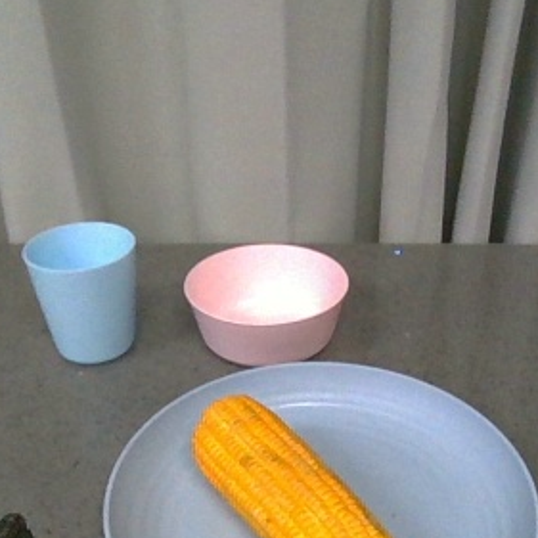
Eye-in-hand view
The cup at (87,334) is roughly 6.6 cm across.
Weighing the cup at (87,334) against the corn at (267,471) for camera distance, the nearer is the corn.
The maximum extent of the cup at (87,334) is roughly 10.2 cm.
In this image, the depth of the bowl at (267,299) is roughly 60.1 cm.
